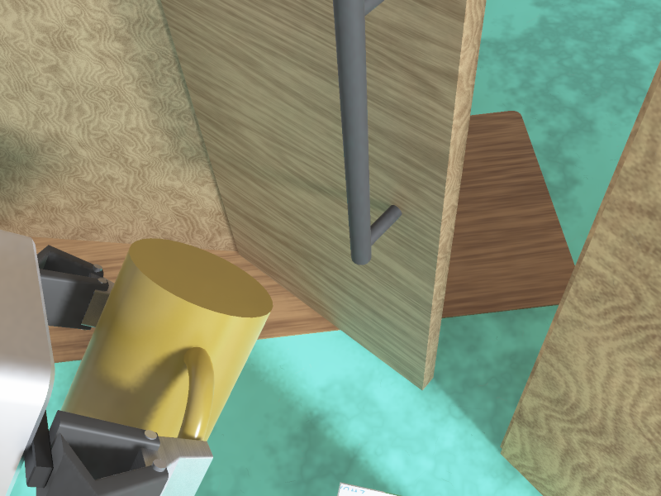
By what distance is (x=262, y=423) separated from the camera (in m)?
0.53

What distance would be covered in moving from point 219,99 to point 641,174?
27.1 cm

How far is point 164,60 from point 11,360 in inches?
10.79

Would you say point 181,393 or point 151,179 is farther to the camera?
point 151,179

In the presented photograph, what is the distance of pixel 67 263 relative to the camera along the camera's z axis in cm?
34.1

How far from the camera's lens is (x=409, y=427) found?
0.52 m

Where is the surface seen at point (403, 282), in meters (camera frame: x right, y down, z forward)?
(0.045, 0.021, 0.429)

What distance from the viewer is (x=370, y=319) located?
1.661 feet

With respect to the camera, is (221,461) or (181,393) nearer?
(181,393)

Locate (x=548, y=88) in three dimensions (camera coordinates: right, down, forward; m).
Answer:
(0.223, -0.163, 0.710)

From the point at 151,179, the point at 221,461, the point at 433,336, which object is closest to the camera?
the point at 433,336

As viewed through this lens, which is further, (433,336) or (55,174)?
(55,174)

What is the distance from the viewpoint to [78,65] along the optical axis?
0.46 meters

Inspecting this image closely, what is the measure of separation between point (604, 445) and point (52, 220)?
480mm

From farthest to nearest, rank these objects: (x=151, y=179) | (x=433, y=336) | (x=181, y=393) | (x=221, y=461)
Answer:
(x=151, y=179), (x=221, y=461), (x=433, y=336), (x=181, y=393)

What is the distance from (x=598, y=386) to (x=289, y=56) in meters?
0.22

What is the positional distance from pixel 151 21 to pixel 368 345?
28.5 centimetres

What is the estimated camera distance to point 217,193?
0.55 meters

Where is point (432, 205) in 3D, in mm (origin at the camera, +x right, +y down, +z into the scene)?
(51, -21, 349)

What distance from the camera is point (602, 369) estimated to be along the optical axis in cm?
33.1

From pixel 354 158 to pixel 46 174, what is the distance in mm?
352

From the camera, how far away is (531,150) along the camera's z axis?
66.3cm

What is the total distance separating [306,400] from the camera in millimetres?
536
